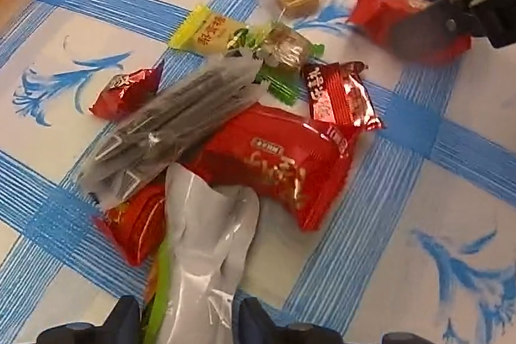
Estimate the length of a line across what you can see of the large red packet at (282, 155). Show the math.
True span ≈ 5.1 cm
Endpoints: (223, 125), (342, 186)
Apparent span = √((342 − 223)² + (186 − 125)²) = 134 px
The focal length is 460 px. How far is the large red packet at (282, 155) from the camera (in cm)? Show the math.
Depth = focal length × true span / apparent span = 460 × 5.1 / 134 = 17.5 cm
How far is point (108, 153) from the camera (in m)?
0.170
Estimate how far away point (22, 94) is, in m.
0.230
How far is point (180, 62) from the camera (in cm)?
22.4
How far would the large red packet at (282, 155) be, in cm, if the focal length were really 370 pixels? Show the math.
Depth = focal length × true span / apparent span = 370 × 5.1 / 134 = 14.1 cm
